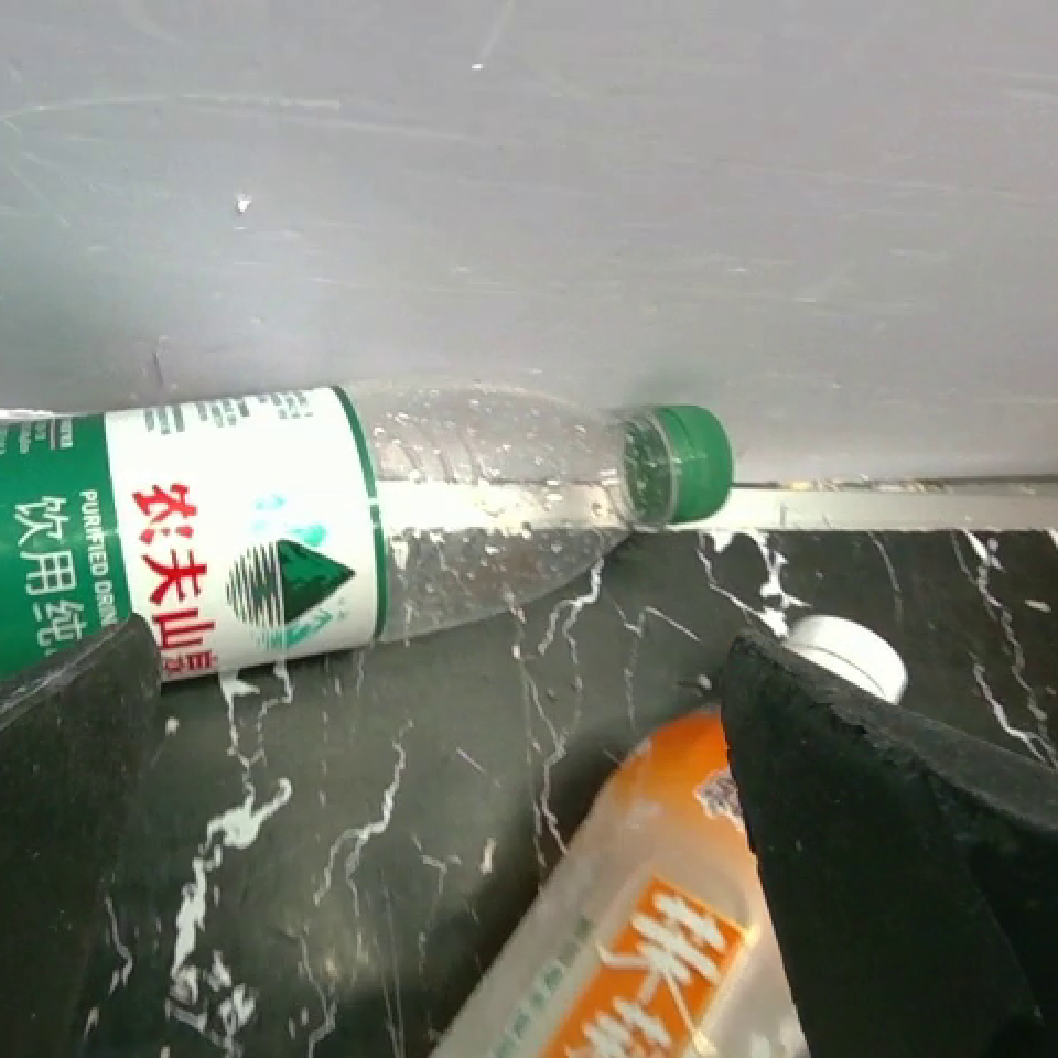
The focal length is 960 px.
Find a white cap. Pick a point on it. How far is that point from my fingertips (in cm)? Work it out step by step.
Where the fingertips would meet: at (433, 658), depth ~ 14.9 cm
White cap: at (836, 640), depth ~ 23.5 cm
Forward = object depth - fingertip depth = 23.5 - 14.9 = 8.6 cm
Right of the fingertips ~ 9.8 cm
Down from the fingertips ~ 0.7 cm
Total distance = sqrt(forward**2 + right**2 + down**2) = sqrt(8.6**2 + 9.8**2 + 0.7**2) = 13.1 cm
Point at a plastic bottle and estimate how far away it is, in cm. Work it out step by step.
Pixel: (303, 519)
Opposite edges: (199, 401), (246, 664)
Size in pixels = sqrt((246 - 199)**2 + (664 - 401)**2) = 267 px
True size ~ 5.7 cm
Depth = focal length * true size / size in pixels = 960 * 5.7 / 267 = 20.5 cm
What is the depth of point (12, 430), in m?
0.20
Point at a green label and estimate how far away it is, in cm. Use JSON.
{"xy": [18, 556], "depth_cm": 18.2}
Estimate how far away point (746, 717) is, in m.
0.13
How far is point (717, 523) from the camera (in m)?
0.29
